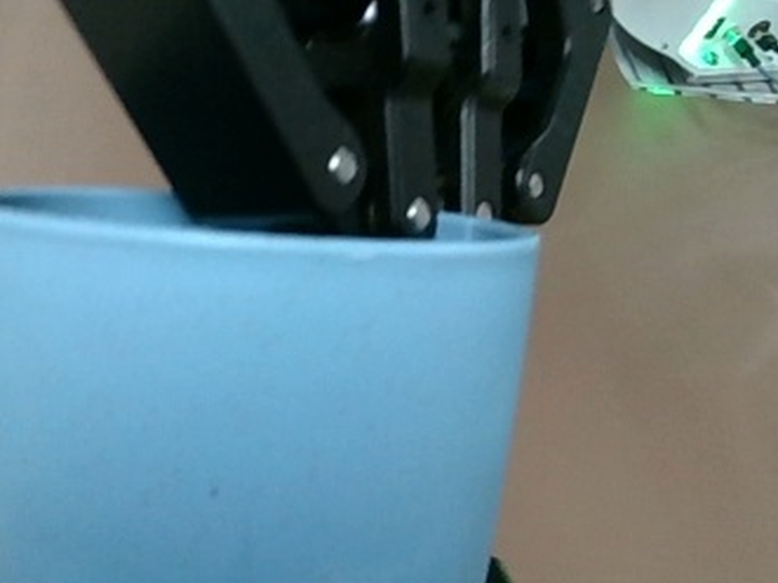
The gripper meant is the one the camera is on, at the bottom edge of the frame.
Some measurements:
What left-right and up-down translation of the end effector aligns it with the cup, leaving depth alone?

right by 0.006 m, up by 0.045 m

